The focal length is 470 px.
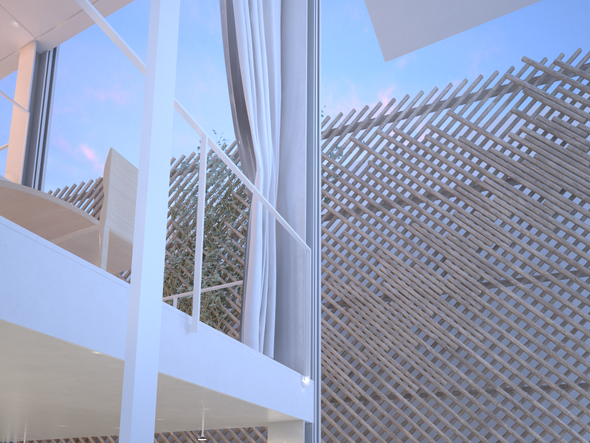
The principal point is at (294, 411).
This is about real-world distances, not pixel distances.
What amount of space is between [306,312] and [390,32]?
8.44ft

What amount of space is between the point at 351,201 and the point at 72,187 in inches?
123

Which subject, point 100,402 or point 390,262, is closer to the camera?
point 100,402

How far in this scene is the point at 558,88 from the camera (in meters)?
3.38

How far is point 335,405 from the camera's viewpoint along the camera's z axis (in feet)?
11.9

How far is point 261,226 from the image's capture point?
1730 mm

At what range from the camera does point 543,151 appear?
3340 millimetres

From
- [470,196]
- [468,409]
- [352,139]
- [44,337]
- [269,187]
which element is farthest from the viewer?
[352,139]

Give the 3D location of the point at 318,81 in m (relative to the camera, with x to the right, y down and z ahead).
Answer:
(0.11, -1.46, 2.10)

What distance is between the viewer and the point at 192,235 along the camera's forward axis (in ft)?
14.2

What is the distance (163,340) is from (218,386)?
0.22 metres

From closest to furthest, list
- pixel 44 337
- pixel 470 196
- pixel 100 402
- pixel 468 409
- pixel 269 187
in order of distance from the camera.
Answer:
1. pixel 44 337
2. pixel 100 402
3. pixel 269 187
4. pixel 468 409
5. pixel 470 196

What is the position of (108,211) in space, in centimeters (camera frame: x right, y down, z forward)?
(-45, -48, 114)

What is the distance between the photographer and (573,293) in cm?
313

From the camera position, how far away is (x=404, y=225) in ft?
11.8

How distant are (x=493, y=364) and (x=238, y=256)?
7.55 ft

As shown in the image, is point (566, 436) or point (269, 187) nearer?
point (269, 187)

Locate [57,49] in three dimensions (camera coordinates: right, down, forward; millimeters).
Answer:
(-1548, -2362, 3088)

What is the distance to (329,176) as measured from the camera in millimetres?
3977

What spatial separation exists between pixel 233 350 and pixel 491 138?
10.8 ft

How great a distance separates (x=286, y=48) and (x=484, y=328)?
3063mm

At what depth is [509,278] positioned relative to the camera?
3.28 meters

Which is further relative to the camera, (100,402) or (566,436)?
(566,436)
